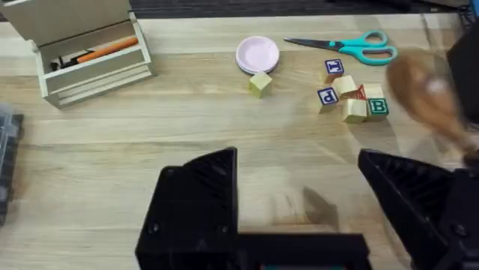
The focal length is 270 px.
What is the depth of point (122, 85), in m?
0.504
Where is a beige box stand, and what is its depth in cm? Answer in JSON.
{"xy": [69, 26], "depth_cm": 48.6}
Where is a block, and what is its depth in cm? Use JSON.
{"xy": [260, 81], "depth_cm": 47.1}
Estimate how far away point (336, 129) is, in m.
0.468
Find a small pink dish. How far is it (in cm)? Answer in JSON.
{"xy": [257, 51], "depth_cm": 52.7}
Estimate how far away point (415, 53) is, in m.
0.527
